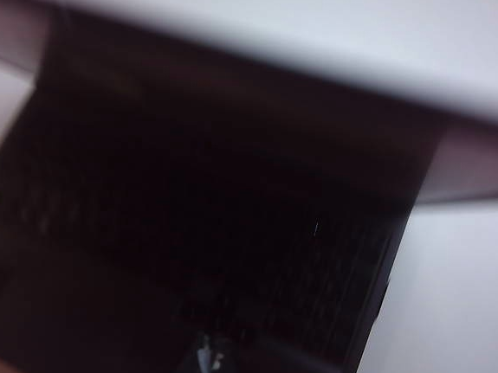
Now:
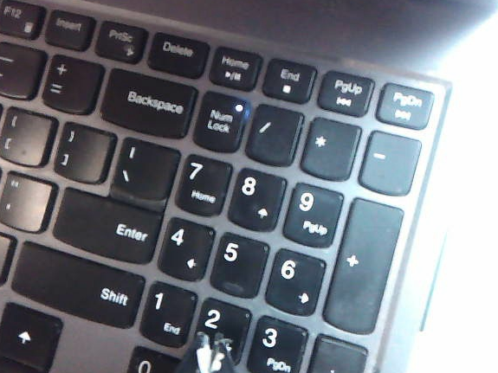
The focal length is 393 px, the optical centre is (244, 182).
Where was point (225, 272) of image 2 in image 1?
[307, 289]
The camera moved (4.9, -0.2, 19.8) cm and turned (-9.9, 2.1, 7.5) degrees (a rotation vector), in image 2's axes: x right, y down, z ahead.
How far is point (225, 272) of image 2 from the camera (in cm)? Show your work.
Same point in image 1: (307, 289)
Lens distortion: small
Corrected for the turn = (307, 289) rotated by (9.9, -2.1, -7.5) degrees = (299, 211)
Parallax in x = 299 - 225 = 74 px
Pixels from centre = 299 - 244 = 55 px
Depth = (focal length * move right - pixels from centre * move ahead) / parallax = (393 * 4.9 - 55 * 19.8) / 74 = (1925.7 - 1089) / 74 = 836.7 / 74 = 11.3 cm
